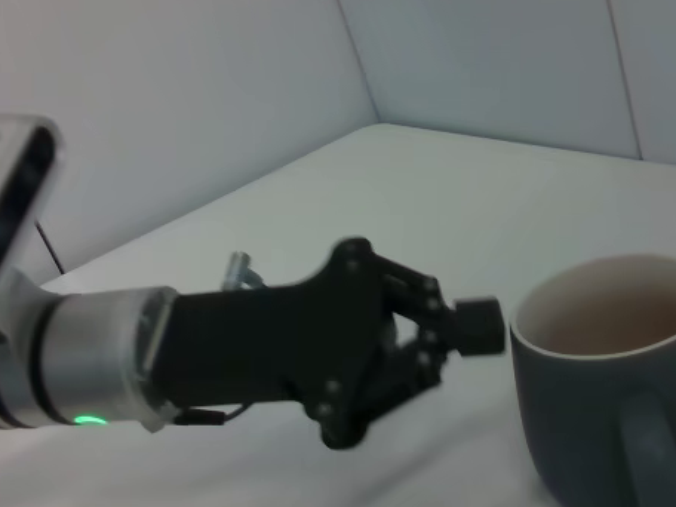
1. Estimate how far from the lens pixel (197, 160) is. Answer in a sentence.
The distance between the lens and pixel (197, 160) is 935 mm.
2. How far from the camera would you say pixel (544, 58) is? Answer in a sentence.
In this image, the depth of pixel (544, 58) is roughly 712 mm.
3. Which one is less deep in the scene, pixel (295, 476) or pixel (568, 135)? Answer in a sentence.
Between pixel (295, 476) and pixel (568, 135), the one that comes first in depth is pixel (295, 476).
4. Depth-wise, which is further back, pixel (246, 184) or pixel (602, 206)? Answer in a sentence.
Depth comparison of pixel (246, 184) and pixel (602, 206): the farther is pixel (246, 184).
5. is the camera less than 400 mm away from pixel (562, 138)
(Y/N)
N
